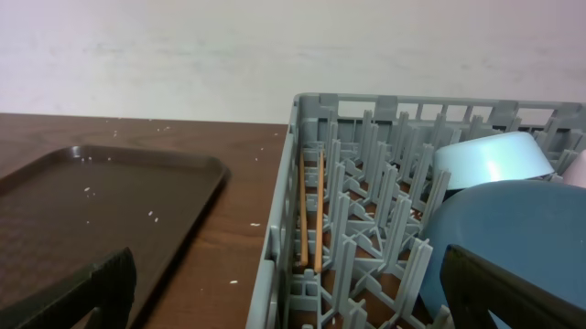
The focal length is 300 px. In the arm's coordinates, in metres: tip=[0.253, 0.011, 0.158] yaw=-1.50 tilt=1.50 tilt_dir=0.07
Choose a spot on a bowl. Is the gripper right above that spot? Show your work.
Bowl: at (504, 156)
Where the gripper would land: below the picture
Gap right in the picture ≈ 0.213 m
Gap up in the picture ≈ 0.197 m
Picture right, in the arm's axes = (cos(yaw), sin(yaw)) = (cos(-1.50), sin(-1.50)) = (0.071, -0.997)
Picture up, in the arm's axes = (-sin(yaw), cos(yaw)) = (0.997, 0.071)
Move = gap right × picture right + gap up × picture up = 0.213 × (0.071, -0.997) + 0.197 × (0.997, 0.071) = (0.212, -0.198) m
Goal = tip + move = (0.253, 0.011) + (0.212, -0.198) = (0.465, -0.187) m
Length of the move = √(0.212² + (-0.198)²) = 0.290 m
Lined up (within 0.02 m)? 0.290 ≥ 0.02, so no
